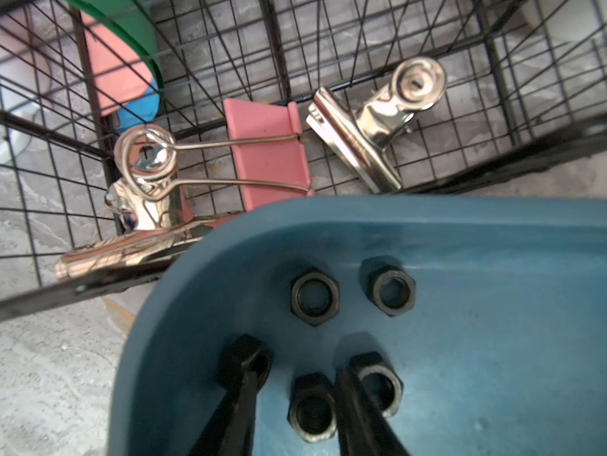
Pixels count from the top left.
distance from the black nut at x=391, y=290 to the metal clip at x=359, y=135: 6 cm
